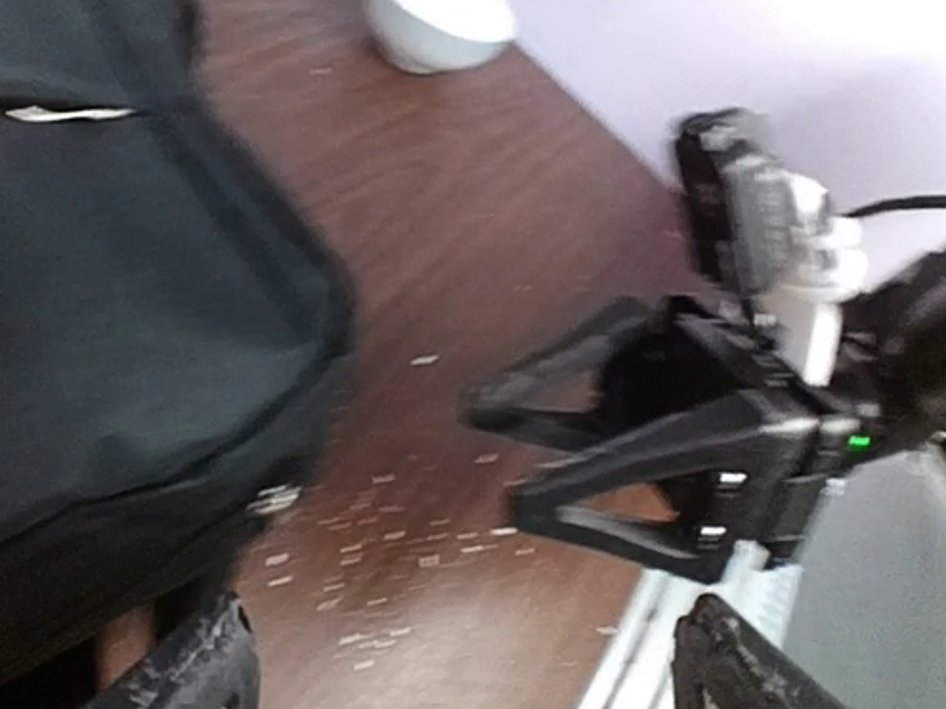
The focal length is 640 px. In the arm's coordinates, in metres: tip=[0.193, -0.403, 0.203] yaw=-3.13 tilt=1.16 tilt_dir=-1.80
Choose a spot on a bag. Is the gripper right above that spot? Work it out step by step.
Bag: at (92, 323)
Where the gripper would land: (243, 680)
Offset right in the picture ≈ -0.075 m
Offset up in the picture ≈ 0.061 m
Picture right, in the arm's axes = (cos(yaw), sin(yaw)) = (cos(-3.13), sin(-3.13)) = (-1.000, -0.012)
Picture up, in the arm's axes = (-sin(yaw), cos(yaw)) = (0.012, -1.000)
Move = offset right × picture right + offset up × picture up = -0.075 × (-1.000, -0.012) + 0.061 × (0.012, -1.000) = (0.076, -0.060) m
New position = tip + move = (0.193, -0.403) + (0.076, -0.060) = (0.269, -0.463) m
Length of the move = √(0.076² + (-0.060)²) = 0.097 m
Lined up (within 0.02 m)? 0.097 ≥ 0.02, so no
